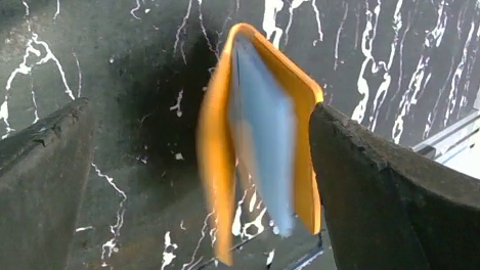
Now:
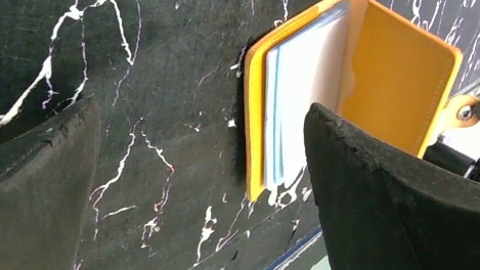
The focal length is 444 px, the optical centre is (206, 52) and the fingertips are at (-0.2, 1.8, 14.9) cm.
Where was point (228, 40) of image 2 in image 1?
[164, 86]
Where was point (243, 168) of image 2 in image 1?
[199, 196]
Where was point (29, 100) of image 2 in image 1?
out of view
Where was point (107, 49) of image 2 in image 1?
[54, 95]
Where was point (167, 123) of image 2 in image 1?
[114, 155]
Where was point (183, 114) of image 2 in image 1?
[129, 147]
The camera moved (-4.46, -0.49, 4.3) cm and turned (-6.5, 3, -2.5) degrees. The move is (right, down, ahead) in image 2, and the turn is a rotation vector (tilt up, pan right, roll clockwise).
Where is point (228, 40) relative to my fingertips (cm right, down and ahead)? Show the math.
In image 1: (164, 86)
Lens distortion: small
Corrected for the turn = (164, 86) rotated by (6.5, -3, 2.5) degrees = (140, 33)
Parallax in x = 140 - 228 = -88 px
Pixels from centre = 140 - 206 = -66 px
Depth = (focal length * move right - pixels from centre * move ahead) / parallax = (444 * (-4.46) - (-66) * 4.3) / (-88) = (-1980.24 - (-283.8)) / (-88) = -1696.44 / (-88) = 19.3 cm
Right of the camera = (x - centre x) * depth / focal length = (228 - 206) * 19.3 / 444 = 1.0 cm
Down from the camera = (y - centre y) * depth / focal length = (40 - 52) * 19.3 / 444 = -0.5 cm
From the fingertips = (right, down, depth) - fingertips = (1.0, -0.5, 19.3) - (-0.2, 1.8, 14.9) = (1.2, -2.3, 4.4) cm
Would closing now pinch that exact spot? no
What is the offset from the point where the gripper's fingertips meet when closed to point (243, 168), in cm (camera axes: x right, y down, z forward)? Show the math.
In image 1: (199, 196)
Lens distortion: small
Corrected for the turn = (199, 196) rotated by (6.5, -3, 2.5) degrees = (171, 141)
Parallax in x = 171 - 243 = -72 px
Pixels from centre = 171 - 206 = -35 px
Depth = (focal length * move right - pixels from centre * move ahead) / parallax = (444 * (-4.46) - (-35) * 4.3) / (-72) = (-1980.24 - (-150.5)) / (-72) = -1829.74 / (-72) = 25.4 cm
Right of the camera = (x - centre x) * depth / focal length = (243 - 206) * 25.4 / 444 = 2.1 cm
Down from the camera = (y - centre y) * depth / focal length = (168 - 52) * 25.4 / 444 = 6.6 cm
From the fingertips = (right, down, depth) - fingertips = (2.1, 6.6, 25.4) - (-0.2, 1.8, 14.9) = (2.3, 4.8, 10.5) cm
Would closing now pinch that exact spot? no
